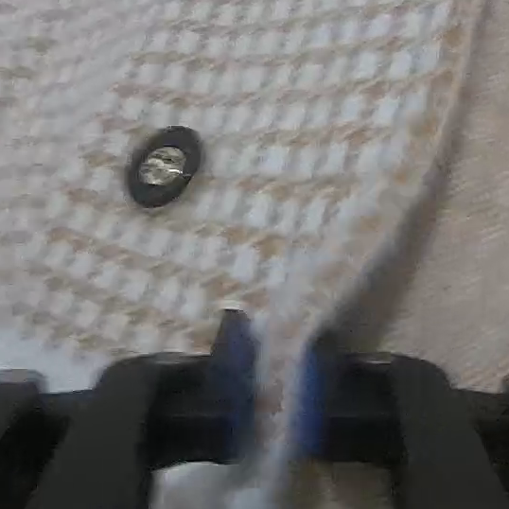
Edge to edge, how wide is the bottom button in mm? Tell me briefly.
25 mm wide.
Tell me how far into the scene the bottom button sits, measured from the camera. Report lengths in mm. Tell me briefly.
Approximately 190 mm.
